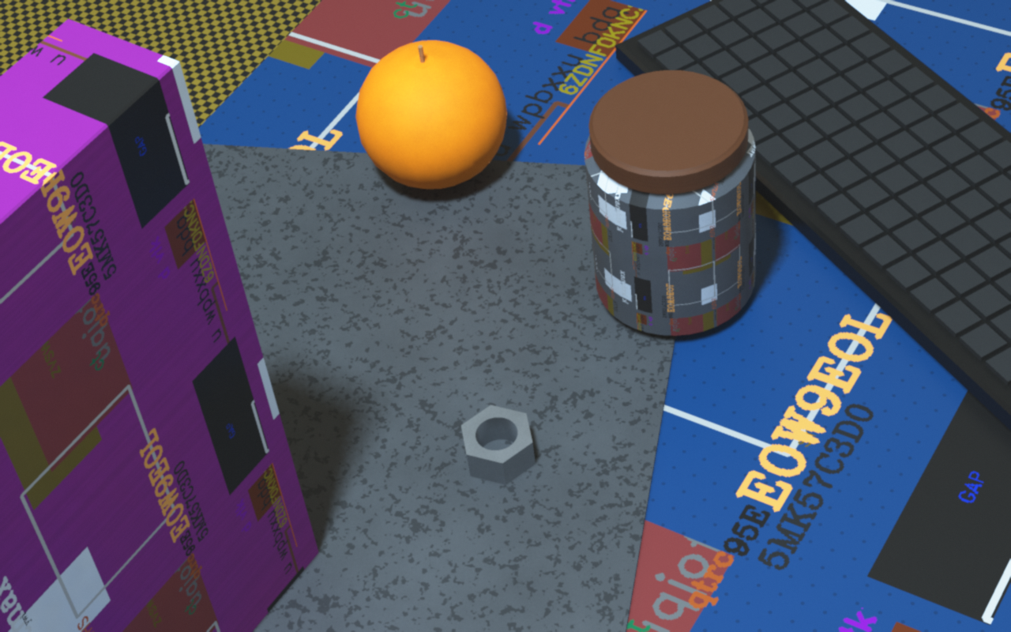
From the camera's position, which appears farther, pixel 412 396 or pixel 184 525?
pixel 412 396

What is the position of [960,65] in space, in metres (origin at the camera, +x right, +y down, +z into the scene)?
(0.260, -0.143, 1.098)

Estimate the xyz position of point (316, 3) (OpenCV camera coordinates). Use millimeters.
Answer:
(-238, -393, 2417)

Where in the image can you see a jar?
(671, 201)

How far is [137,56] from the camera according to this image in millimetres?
689

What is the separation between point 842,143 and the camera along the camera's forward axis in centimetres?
103.9

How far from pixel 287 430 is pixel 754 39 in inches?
14.41

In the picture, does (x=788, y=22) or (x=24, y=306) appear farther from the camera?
(x=788, y=22)

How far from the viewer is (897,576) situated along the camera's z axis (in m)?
0.867

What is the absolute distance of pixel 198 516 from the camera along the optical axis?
2.637 ft

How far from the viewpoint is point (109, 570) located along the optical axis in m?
0.762

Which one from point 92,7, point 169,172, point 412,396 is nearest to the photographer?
point 169,172

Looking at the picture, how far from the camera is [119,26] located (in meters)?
2.423

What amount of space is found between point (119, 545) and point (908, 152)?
19.27 inches

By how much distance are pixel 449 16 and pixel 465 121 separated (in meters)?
0.176

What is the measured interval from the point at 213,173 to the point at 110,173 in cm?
42.0

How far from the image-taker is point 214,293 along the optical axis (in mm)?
756

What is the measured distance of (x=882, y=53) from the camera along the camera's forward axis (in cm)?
108.9
